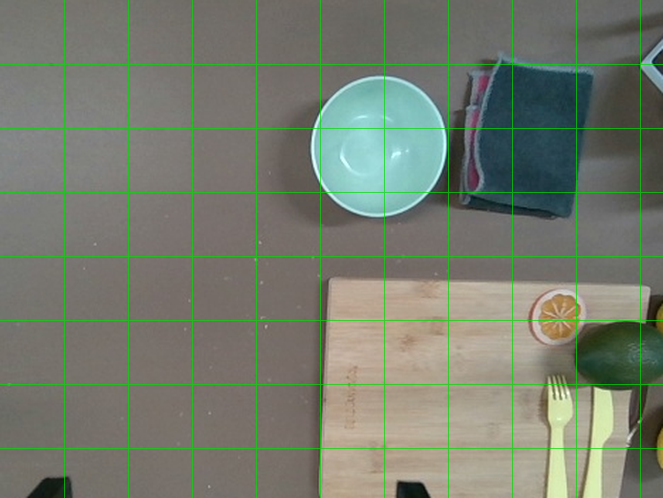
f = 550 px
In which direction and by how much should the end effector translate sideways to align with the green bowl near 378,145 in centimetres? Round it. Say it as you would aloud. Right eleven centimetres
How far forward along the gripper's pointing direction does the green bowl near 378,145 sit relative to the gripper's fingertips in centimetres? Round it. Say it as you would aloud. Thirty-eight centimetres
